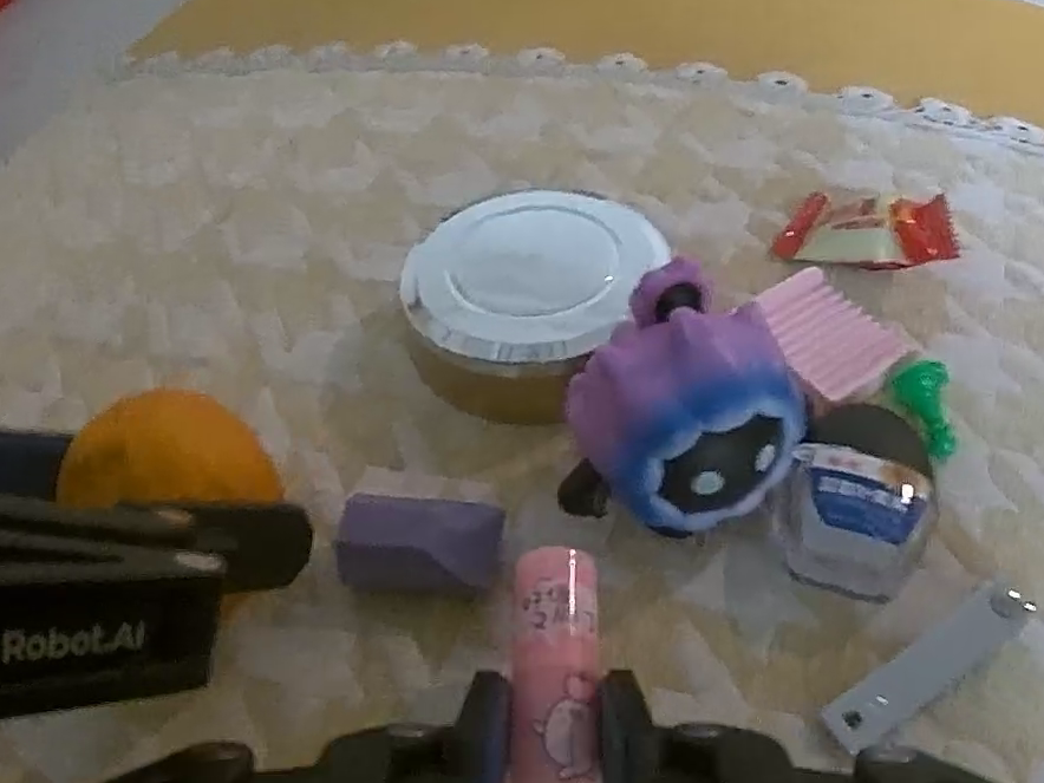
Input: To get to the purple plush toy, must the red snack packet move right or left in the picture?
(A) right
(B) left
Output: B
Input: is the purple plush toy down or up from the purple block seen at <418, 543> in the photo? select one
(A) down
(B) up
Output: B
Input: On the screen, which way vertically is the purple plush toy from the silver lid? Up or down?
(A) up
(B) down
Output: B
Input: I'm curious, is the purple block seen at <418, 543> narrower than 1 cm?
(A) No
(B) Yes
Output: A
Input: i want the grey nail clipper seen at <926, 667> where the purple plush toy seen at <684, 425> is. how far left/right, up/down and forward/back in camera terms?
(A) left 5.5 cm, down 5.2 cm, back 0.1 cm
(B) left 5.5 cm, up 5.2 cm, back 0.1 cm
(C) right 5.5 cm, up 5.2 cm, back 0.1 cm
(D) right 5.5 cm, down 5.2 cm, back 0.1 cm
Output: B
Input: If the robot picked up the pink tube, which way would it have to carry it in the image to reach the pink comb, down or up?
(A) down
(B) up
Output: B
Input: To place the purple block seen at <418, 543> at the grey nail clipper, which direction across the image would it travel, left or right?
(A) right
(B) left
Output: A
Input: To place the silver lid at the purple plush toy, which direction across the image would it travel, left or right?
(A) right
(B) left
Output: A
